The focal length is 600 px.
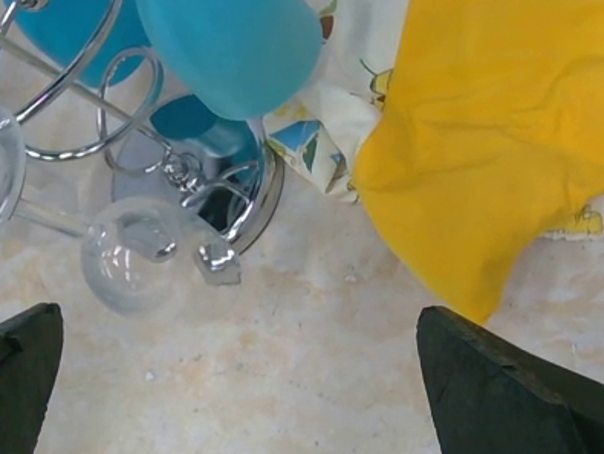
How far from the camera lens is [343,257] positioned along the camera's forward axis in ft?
1.354

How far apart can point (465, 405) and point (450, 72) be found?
292 mm

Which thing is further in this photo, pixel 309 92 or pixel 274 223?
pixel 274 223

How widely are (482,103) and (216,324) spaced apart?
23.4cm

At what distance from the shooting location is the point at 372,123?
366mm

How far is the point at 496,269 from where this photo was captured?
0.331m

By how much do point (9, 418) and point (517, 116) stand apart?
323mm

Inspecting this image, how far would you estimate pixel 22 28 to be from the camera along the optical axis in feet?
1.232

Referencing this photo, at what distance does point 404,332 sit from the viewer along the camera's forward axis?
0.385m

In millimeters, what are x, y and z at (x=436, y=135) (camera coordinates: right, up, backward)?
(80, 55, -368)

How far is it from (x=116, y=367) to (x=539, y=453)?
0.414 metres

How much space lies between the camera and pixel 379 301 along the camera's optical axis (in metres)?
0.396

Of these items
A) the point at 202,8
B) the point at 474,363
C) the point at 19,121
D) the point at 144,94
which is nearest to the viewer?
the point at 474,363

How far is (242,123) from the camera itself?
1.464 feet

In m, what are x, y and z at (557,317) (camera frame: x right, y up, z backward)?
(0.147, -0.052, -0.356)

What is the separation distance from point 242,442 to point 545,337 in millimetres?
205

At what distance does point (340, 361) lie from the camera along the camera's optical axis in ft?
1.297

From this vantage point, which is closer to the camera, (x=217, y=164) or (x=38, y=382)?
(x=38, y=382)

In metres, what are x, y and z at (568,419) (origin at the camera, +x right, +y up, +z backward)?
(0.036, -0.026, -0.084)

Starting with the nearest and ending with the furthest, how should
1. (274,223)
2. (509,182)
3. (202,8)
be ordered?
(202,8)
(509,182)
(274,223)

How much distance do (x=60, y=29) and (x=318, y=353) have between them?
27.0 centimetres

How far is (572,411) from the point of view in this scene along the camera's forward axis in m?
0.084

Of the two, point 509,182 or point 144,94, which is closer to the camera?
point 509,182
